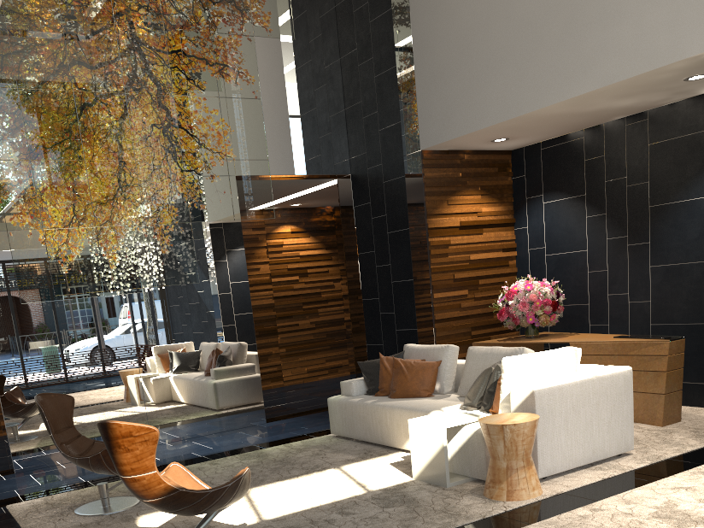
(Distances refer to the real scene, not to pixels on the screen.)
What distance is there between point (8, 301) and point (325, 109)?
13.9ft

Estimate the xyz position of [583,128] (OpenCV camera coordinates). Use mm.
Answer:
(2352, -1321, 8126)

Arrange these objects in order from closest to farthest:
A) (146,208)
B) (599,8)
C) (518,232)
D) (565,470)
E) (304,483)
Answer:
(565,470)
(304,483)
(599,8)
(146,208)
(518,232)

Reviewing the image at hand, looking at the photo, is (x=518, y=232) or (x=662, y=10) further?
(x=518, y=232)

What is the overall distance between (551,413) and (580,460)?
485mm

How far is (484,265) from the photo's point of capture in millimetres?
8705

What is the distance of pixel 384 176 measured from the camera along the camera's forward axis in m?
8.89

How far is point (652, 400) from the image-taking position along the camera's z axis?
6.47m

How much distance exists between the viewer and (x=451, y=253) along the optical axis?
27.7 ft

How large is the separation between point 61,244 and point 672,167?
5590 mm

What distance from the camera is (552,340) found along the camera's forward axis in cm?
744

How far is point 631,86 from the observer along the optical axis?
6478 millimetres

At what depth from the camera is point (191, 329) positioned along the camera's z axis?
8.16m

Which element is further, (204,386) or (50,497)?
(204,386)

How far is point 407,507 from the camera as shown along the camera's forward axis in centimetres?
463

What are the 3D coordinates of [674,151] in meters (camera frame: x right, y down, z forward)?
(2.96, -0.98, 7.29)

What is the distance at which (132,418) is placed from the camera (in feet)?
25.3

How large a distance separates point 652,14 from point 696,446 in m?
3.19

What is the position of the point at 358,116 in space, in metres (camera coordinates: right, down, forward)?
(0.07, -1.65, 9.26)

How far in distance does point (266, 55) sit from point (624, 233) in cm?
436

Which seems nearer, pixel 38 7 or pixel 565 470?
pixel 565 470

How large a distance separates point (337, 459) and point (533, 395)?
205 centimetres

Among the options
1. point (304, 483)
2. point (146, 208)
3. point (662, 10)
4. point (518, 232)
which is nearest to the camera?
point (304, 483)
